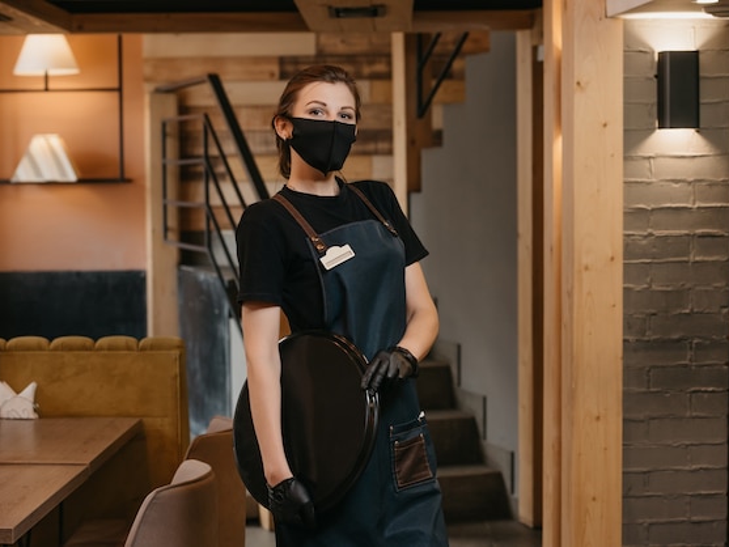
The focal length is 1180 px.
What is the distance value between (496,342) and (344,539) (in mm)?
3416

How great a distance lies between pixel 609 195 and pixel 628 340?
479mm

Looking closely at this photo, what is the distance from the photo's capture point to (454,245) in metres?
6.05

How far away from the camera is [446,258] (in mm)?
6152

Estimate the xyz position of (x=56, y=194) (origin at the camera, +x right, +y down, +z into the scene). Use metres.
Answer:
(-1.92, -0.49, 7.30)

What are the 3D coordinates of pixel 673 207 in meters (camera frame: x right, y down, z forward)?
(1.00, -0.21, 3.83)

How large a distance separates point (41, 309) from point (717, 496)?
4.62 meters

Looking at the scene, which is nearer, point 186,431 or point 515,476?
point 186,431

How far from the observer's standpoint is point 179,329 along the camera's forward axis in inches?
277

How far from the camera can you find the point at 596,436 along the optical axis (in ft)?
12.7

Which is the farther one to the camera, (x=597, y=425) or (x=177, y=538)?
(x=597, y=425)

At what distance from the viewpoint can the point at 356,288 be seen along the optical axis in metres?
2.30

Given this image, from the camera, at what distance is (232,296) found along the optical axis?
5624 mm

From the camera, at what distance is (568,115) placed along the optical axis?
12.5 ft

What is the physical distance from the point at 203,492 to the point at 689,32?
2.25 m

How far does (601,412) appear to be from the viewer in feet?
12.6

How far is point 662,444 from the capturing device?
3.92 metres

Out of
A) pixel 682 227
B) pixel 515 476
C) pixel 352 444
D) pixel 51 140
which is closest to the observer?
pixel 352 444

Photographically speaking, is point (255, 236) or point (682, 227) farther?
point (682, 227)

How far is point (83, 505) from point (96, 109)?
12.6 feet

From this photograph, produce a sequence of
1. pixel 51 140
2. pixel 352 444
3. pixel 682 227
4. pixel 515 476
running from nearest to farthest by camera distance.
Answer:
pixel 352 444 < pixel 682 227 < pixel 515 476 < pixel 51 140

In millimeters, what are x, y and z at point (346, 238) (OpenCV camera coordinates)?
(-36, -68, 2314)

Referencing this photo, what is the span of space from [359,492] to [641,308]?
1850 mm
